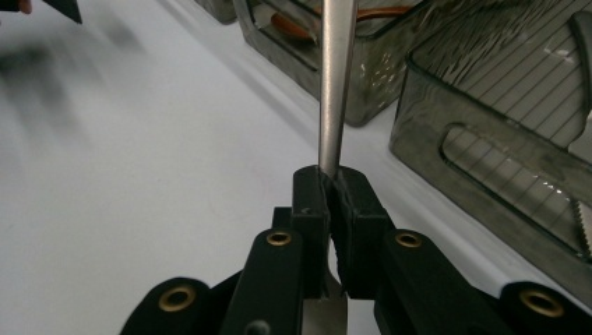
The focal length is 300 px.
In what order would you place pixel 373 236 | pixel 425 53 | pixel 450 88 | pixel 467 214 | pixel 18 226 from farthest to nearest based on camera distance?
pixel 18 226
pixel 467 214
pixel 425 53
pixel 450 88
pixel 373 236

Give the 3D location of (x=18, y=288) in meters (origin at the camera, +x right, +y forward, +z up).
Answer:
(-0.176, 0.192, -0.077)

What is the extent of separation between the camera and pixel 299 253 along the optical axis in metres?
0.064

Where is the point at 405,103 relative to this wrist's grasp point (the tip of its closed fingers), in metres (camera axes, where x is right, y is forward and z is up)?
(0.051, 0.052, 0.041)

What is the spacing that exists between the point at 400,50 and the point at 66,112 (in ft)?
0.919

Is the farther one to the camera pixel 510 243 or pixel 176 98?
pixel 176 98

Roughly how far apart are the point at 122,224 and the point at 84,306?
5.2 cm

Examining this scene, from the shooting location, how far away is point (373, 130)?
0.214 m

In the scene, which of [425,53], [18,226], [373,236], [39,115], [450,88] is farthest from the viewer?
[39,115]

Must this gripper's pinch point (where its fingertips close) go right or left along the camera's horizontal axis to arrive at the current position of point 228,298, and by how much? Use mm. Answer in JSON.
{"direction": "left", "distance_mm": 23}

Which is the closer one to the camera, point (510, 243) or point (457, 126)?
point (457, 126)

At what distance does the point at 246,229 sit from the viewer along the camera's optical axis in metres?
0.190

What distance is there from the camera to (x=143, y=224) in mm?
202

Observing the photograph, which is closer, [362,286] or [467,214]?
[362,286]

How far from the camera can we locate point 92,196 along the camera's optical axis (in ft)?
0.718

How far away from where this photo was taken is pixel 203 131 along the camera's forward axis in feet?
0.767

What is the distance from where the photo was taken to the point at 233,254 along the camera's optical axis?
18.3 centimetres

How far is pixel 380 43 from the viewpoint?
16.2 centimetres

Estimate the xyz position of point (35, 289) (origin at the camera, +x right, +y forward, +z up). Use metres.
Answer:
(-0.164, 0.190, -0.077)

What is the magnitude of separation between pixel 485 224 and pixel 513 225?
0.018 metres

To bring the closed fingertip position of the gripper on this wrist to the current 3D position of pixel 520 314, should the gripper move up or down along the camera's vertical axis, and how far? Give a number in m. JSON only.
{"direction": "down", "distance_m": 0.019}

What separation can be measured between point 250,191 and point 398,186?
96mm

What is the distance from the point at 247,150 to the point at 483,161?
0.157 metres

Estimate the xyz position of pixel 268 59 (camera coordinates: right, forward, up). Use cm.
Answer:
(-2.3, 26.1, 9.3)

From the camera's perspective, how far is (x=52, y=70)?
30.0 cm

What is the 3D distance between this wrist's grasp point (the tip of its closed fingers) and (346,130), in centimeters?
11.3
